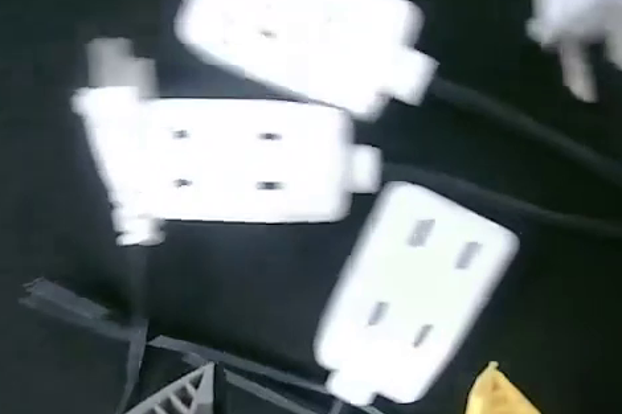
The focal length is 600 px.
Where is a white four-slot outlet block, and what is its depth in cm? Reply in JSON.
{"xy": [414, 289], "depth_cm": 14.3}
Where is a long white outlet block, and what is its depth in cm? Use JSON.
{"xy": [241, 159], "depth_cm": 14.8}
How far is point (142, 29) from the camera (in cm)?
16.9
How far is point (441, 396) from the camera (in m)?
0.163
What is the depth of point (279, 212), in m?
0.148
